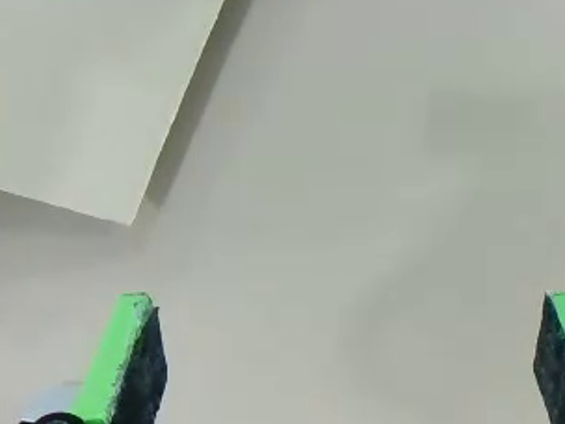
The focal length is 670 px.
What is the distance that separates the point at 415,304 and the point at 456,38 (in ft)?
0.444

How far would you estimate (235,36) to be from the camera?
0.326 m

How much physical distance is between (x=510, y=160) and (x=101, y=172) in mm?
198

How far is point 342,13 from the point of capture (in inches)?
12.59

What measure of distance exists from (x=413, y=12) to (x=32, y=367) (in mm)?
283

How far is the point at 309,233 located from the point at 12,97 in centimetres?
15.6

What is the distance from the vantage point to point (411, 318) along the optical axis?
0.336 metres

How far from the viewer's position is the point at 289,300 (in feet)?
1.119

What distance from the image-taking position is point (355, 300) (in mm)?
337

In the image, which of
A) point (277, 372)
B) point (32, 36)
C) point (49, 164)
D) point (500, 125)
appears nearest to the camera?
point (32, 36)

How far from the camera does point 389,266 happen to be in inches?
13.13

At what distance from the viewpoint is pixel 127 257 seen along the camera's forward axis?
0.347 m

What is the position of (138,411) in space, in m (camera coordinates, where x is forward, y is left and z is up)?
(0.120, 0.027, -0.037)

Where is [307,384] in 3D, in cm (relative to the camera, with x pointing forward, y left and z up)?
(34.6, -1.1, -9.0)

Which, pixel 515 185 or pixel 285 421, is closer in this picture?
pixel 515 185

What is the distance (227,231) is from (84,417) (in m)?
0.237

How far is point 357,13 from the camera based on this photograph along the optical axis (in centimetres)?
31.9

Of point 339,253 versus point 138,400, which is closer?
point 138,400

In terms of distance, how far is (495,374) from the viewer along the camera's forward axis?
33.6 centimetres

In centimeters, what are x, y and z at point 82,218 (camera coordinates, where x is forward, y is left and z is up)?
(34.7, 10.6, -0.5)

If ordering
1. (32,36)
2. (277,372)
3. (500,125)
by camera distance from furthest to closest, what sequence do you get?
(277,372)
(500,125)
(32,36)

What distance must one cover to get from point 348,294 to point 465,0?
0.159 meters

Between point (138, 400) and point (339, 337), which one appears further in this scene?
point (339, 337)
